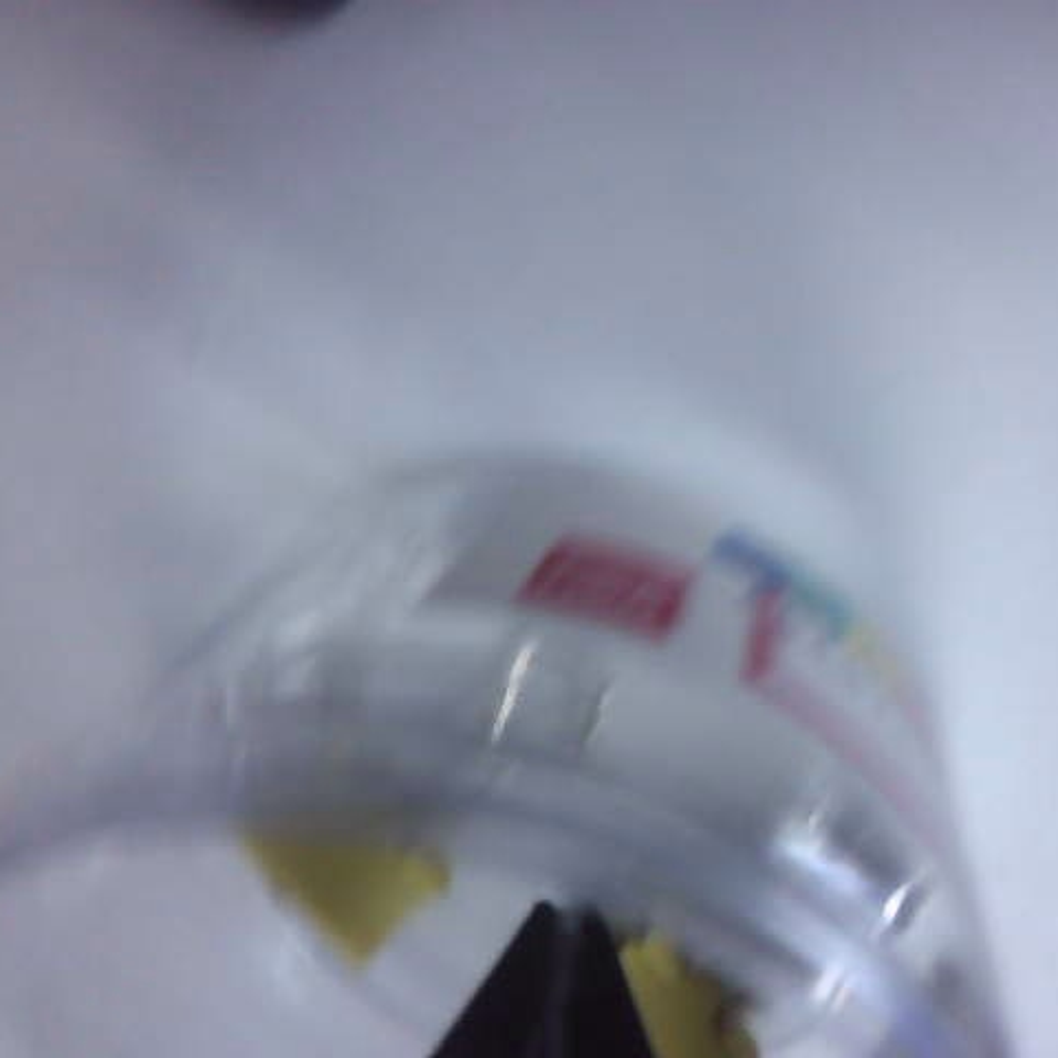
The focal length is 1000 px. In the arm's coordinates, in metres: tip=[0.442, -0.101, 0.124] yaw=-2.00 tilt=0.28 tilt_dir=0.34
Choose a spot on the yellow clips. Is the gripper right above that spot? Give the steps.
Yellow clips: at (351, 887)
Spot straight below the gripper: (613, 835)
Offset right in the picture ~ -0.038 m
Offset up in the picture ~ -0.020 m
Picture right, in the arm's axes = (cos(yaw), sin(yaw)) = (cos(-2.00), sin(-2.00)) = (-0.416, -0.909)
Picture up, in the arm's axes = (-sin(yaw), cos(yaw)) = (0.909, -0.416)
Move = offset right * picture right + offset up * picture up = -0.038 * (-0.416, -0.909) + (-0.020) * (0.909, -0.416) = (-0.002, 0.043) m
New position = tip + move = (0.442, -0.101) + (-0.002, 0.043) = (0.440, -0.058) m
Distance to move = sqrt((-0.002)**2 + 0.043**2) = 0.043 m
Lined up (within 0.02 m)? 0.043 >= 0.02, so no
